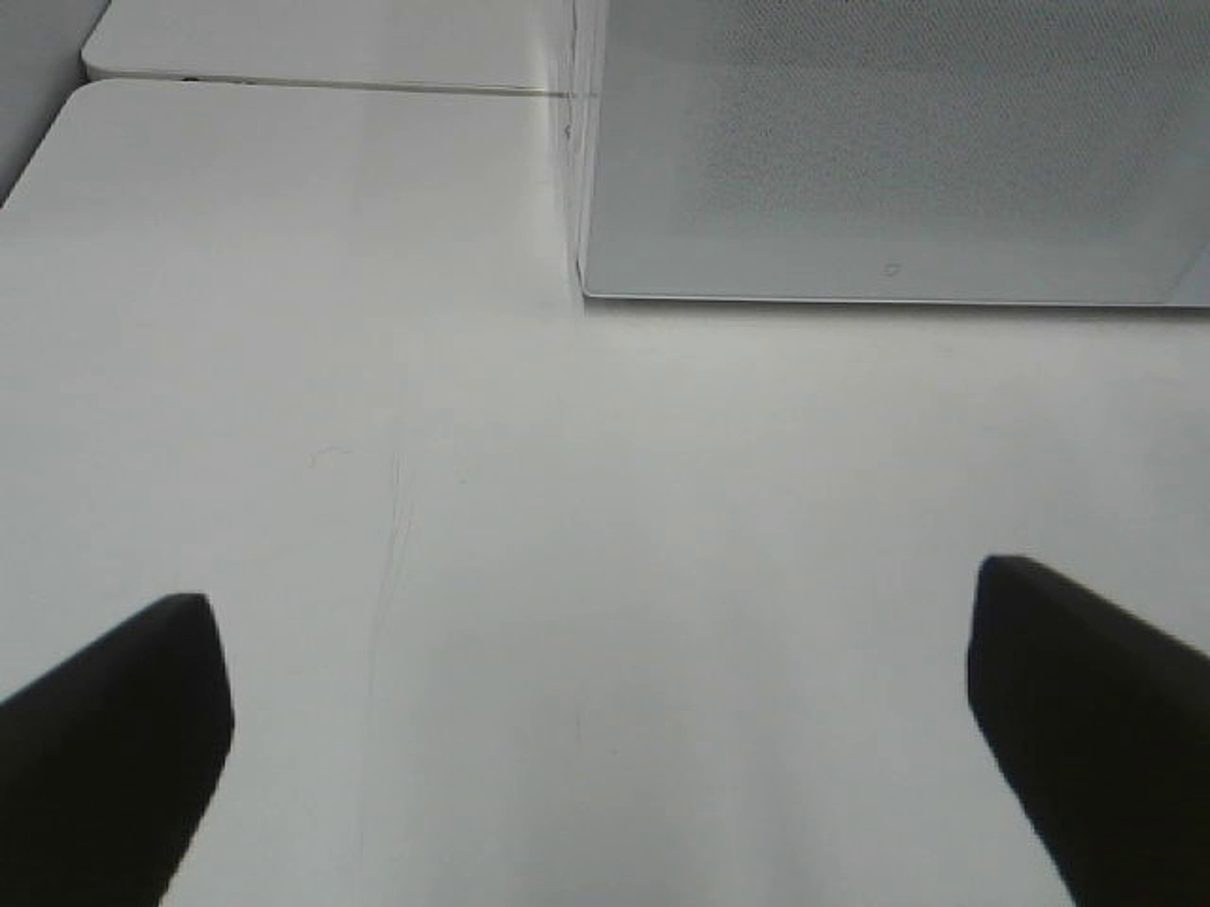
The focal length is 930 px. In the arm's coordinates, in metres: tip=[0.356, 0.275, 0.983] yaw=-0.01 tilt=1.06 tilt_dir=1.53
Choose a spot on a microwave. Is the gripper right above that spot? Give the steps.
Microwave: at (997, 152)
Spot straight below the gripper: below the image
Error right in the image: about 0.211 m
Error up in the image: about 0.347 m
Image right, in the arm's axes = (cos(yaw), sin(yaw)) = (cos(-0.01), sin(-0.01)) = (1.000, -0.010)
Image up, in the arm's axes = (-sin(yaw), cos(yaw)) = (0.010, 1.000)
Move = error right * image right + error up * image up = 0.211 * (1.000, -0.010) + 0.347 * (0.010, 1.000) = (0.214, 0.345) m
Goal = tip + move = (0.356, 0.275) + (0.214, 0.345) = (0.570, 0.620) m
Length of the move = sqrt(0.214^2 + 0.345^2) = 0.406 m
Lined up (within 0.02 m)? 0.406 >= 0.02, so no
